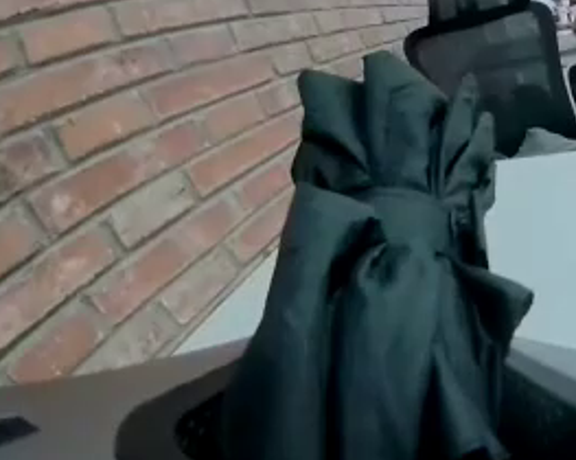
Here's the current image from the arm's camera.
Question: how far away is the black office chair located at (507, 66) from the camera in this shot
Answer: around 75.4 cm

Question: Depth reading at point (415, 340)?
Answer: around 6.9 cm

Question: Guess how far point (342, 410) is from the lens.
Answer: around 7.2 cm

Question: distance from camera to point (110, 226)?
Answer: around 39.3 cm

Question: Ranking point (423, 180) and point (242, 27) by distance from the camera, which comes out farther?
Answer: point (242, 27)

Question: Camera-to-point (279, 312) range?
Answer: around 7.8 cm

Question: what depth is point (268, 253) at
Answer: around 55.4 cm

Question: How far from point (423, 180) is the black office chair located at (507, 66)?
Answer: around 100.7 cm

